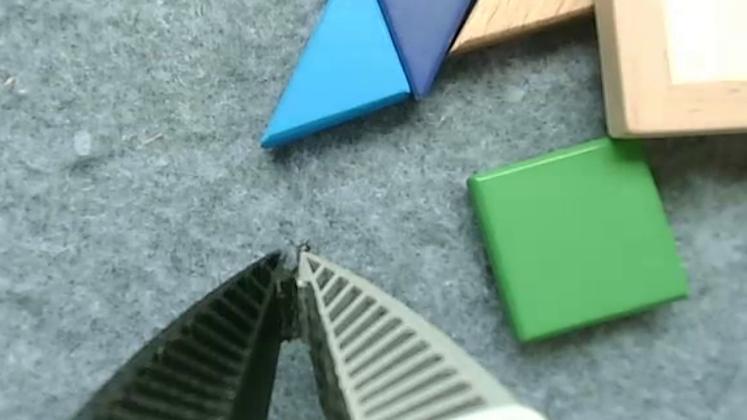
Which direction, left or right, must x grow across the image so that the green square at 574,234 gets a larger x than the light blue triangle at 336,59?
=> right
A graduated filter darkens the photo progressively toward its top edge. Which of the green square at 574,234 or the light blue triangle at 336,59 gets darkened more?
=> the light blue triangle
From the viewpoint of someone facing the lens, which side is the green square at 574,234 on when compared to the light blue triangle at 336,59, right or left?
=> left
